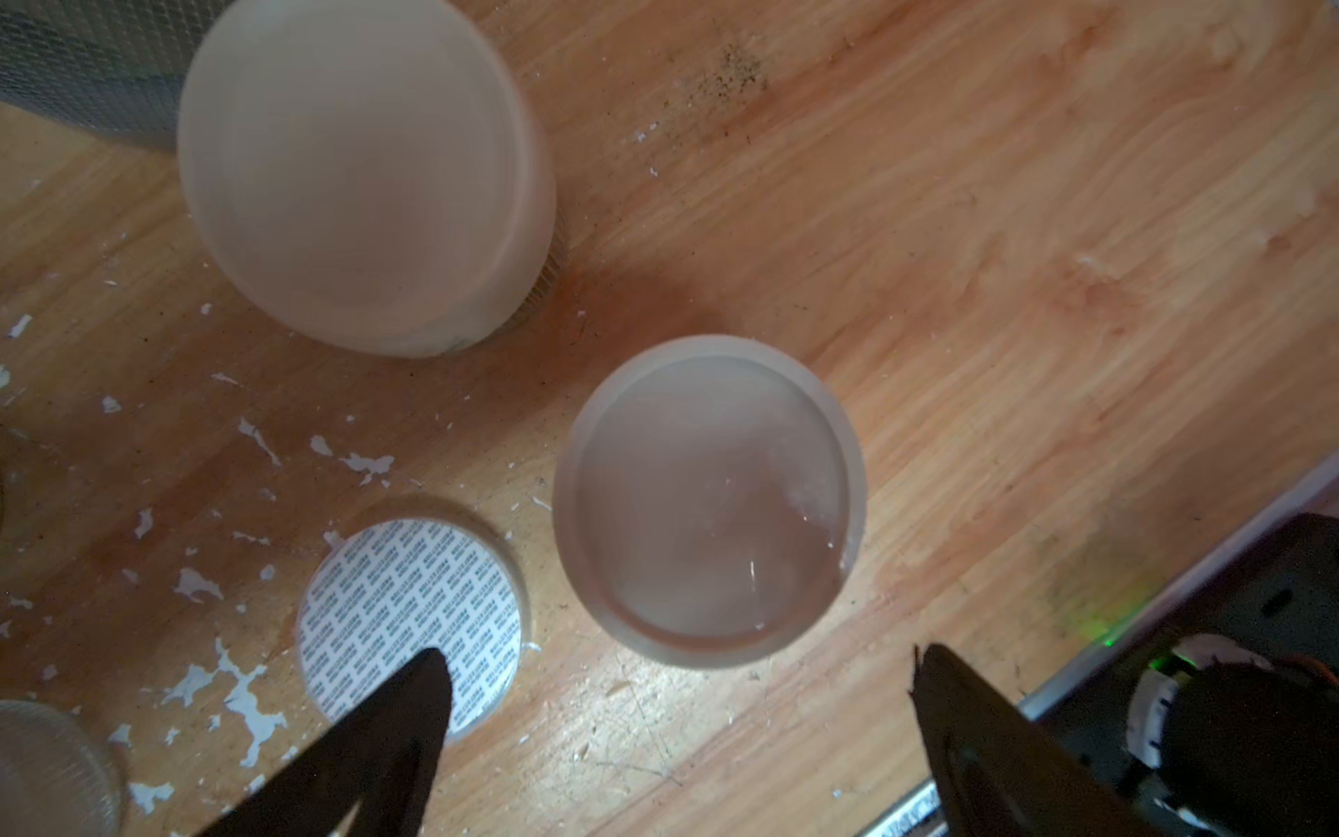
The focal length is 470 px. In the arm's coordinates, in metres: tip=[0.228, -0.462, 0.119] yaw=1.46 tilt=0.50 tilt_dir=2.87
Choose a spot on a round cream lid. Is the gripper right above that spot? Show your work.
Round cream lid: pixel (706, 500)
Where the gripper would land: (667, 605)
Offset right in the image ~ 0.011 m
Offset up in the image ~ 0.026 m
Image right, in the arm's axes = (cos(yaw), sin(yaw)) = (cos(1.46), sin(1.46)) = (0.111, 0.994)
Image up, in the arm's axes = (-sin(yaw), cos(yaw)) = (-0.994, 0.111)
Move = offset right * image right + offset up * image up = 0.011 * (0.111, 0.994) + 0.026 * (-0.994, 0.111) = (-0.025, 0.014) m
Goal = tip + move = (0.228, -0.462) + (-0.025, 0.014) = (0.203, -0.448) m
Distance to move = sqrt((-0.025)**2 + 0.014**2) = 0.029 m
Lined up (within 0.02 m)? 0.029 >= 0.02, so no
